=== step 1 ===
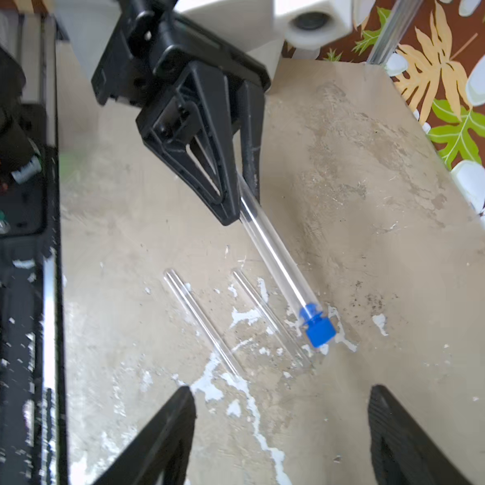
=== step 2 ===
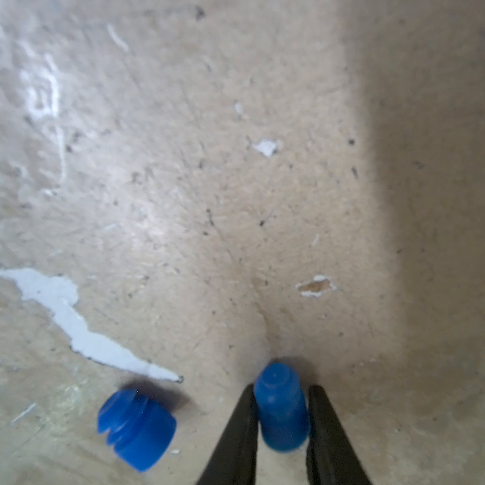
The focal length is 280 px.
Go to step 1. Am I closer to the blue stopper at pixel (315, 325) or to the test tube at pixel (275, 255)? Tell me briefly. It's the blue stopper that's closer.
